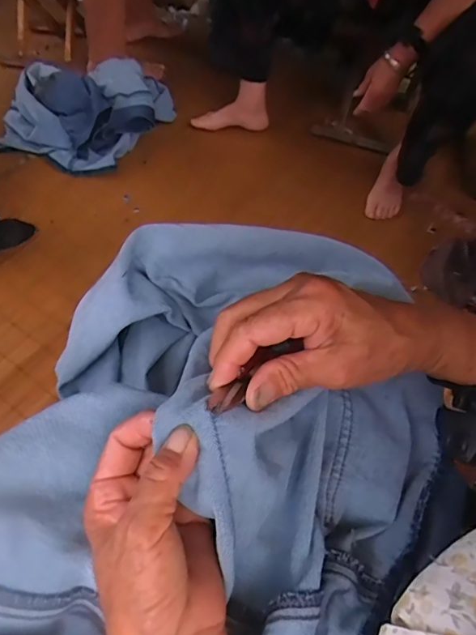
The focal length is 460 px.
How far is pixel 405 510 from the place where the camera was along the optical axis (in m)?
0.31

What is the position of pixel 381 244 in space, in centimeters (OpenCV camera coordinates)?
(37.0, -18.9, 121.3)

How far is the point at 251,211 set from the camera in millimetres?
1252

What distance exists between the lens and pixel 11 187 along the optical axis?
3.581ft

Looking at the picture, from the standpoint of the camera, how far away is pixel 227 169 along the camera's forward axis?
1.21 meters

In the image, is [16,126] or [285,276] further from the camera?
[16,126]

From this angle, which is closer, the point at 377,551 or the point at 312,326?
the point at 312,326

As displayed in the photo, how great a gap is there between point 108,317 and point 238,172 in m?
0.95

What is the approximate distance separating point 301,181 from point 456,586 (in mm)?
1092

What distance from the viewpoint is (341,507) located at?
0.984 feet

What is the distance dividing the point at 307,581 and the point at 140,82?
116.6 centimetres

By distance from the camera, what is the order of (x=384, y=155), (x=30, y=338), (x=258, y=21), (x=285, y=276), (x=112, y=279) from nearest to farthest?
1. (x=112, y=279)
2. (x=285, y=276)
3. (x=30, y=338)
4. (x=258, y=21)
5. (x=384, y=155)

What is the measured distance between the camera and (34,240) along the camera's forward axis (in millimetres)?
1040

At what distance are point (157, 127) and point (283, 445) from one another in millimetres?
1120

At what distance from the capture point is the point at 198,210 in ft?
4.02

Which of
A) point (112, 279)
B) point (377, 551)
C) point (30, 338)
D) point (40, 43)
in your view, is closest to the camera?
point (377, 551)

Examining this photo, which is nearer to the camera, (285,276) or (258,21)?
(285,276)

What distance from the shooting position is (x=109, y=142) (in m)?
1.15

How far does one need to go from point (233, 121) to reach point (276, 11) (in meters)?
0.27

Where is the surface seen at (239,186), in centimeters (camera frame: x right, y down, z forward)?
(0.2, -34.4, 122.2)

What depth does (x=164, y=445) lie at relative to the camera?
24.2 cm

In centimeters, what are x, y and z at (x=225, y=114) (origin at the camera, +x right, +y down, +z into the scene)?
(-3.4, -53.7, 123.0)
